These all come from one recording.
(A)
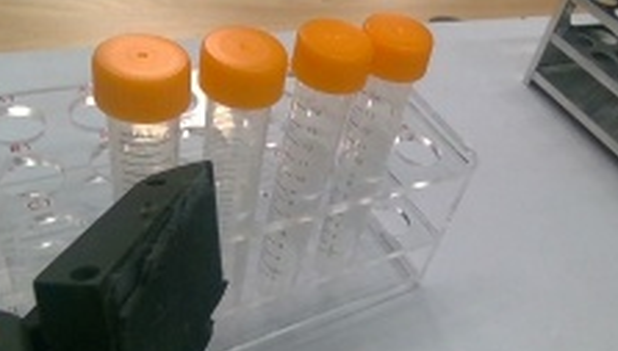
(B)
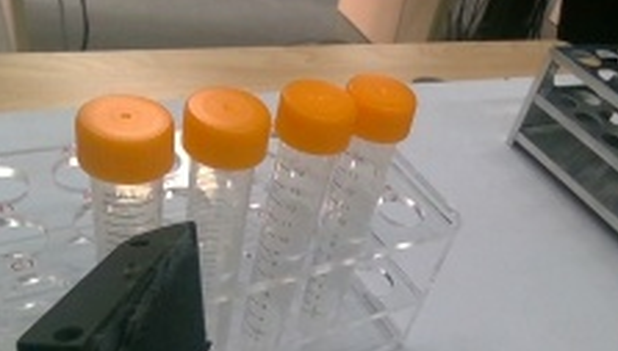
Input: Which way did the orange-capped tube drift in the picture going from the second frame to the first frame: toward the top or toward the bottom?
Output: toward the top
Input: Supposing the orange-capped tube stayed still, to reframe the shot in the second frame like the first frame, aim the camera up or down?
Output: down
